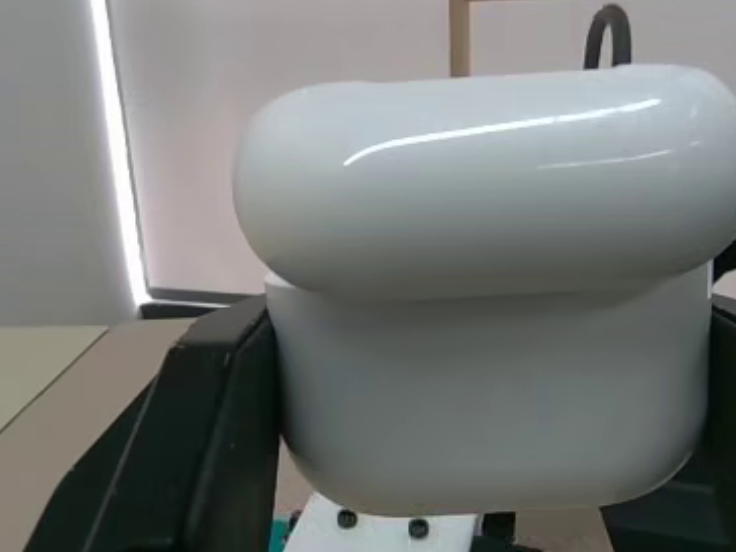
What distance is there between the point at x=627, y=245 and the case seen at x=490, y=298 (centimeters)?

~1.6 cm

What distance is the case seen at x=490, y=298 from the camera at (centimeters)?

~8.5 cm

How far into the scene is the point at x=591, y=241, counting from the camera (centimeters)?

~7.5 cm

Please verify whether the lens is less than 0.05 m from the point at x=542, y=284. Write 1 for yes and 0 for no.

0

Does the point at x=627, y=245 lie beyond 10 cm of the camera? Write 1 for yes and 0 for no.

0

